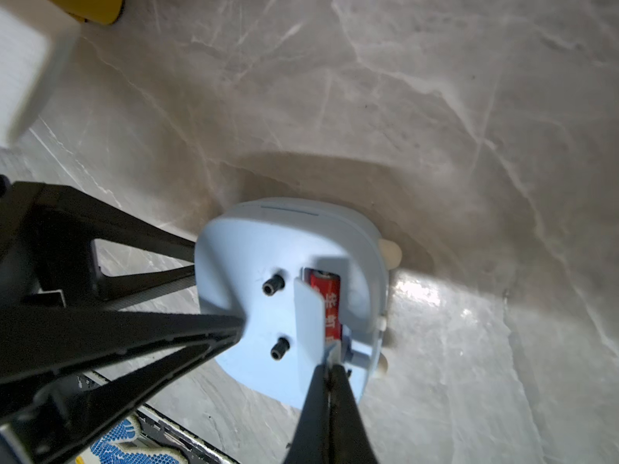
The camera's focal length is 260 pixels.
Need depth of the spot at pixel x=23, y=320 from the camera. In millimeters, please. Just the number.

80

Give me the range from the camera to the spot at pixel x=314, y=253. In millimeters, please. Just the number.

100

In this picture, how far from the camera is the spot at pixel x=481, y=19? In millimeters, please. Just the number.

89

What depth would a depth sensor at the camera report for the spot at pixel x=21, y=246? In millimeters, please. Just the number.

105

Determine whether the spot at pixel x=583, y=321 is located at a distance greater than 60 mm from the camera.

yes

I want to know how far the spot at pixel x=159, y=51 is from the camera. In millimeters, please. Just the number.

152

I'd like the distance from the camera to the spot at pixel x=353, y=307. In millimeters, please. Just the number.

100

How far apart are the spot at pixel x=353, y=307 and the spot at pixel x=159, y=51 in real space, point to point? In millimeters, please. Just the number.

166

